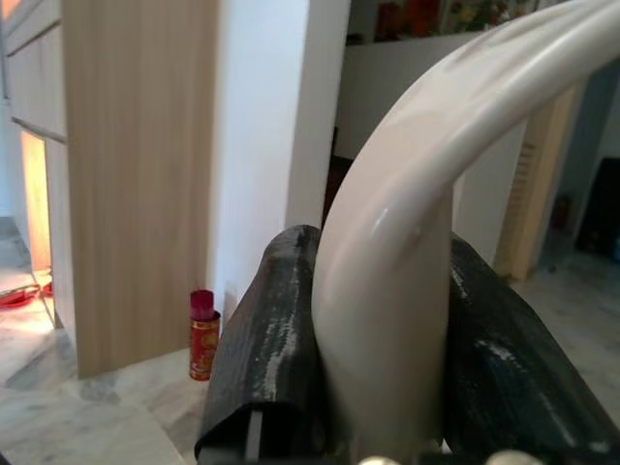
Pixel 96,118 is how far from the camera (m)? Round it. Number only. 1.10
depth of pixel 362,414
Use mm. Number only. 64
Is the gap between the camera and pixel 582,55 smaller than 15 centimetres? yes
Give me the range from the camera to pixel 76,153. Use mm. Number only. 1093
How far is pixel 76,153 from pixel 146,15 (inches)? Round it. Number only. 17
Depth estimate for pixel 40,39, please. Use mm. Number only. 1171
